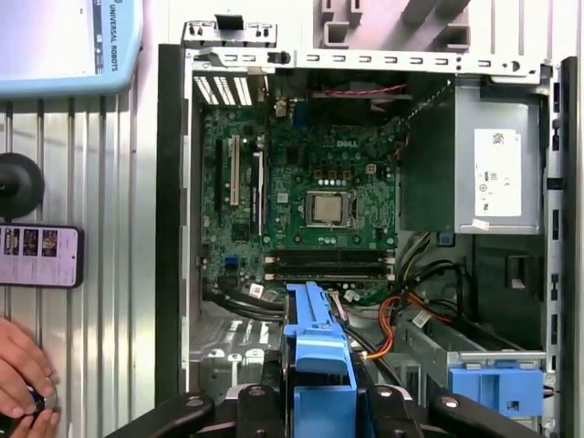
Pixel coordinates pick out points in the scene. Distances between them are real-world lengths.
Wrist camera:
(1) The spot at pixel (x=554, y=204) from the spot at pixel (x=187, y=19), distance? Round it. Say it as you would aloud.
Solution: Forty-seven centimetres
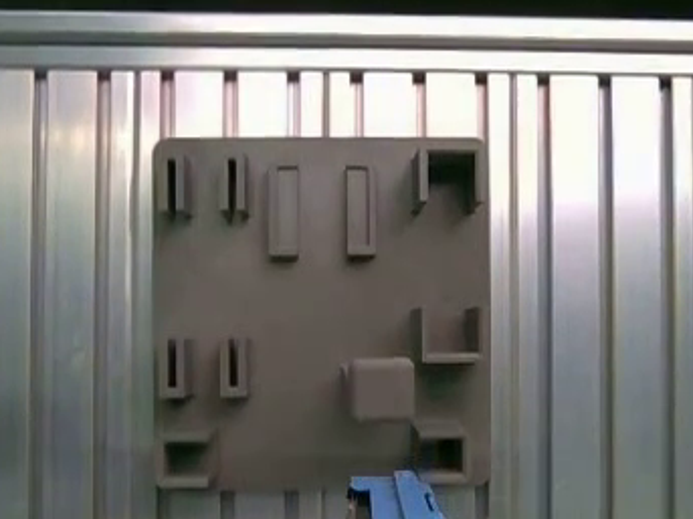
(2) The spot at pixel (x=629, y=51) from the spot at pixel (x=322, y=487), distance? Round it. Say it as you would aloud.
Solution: Thirty-four centimetres
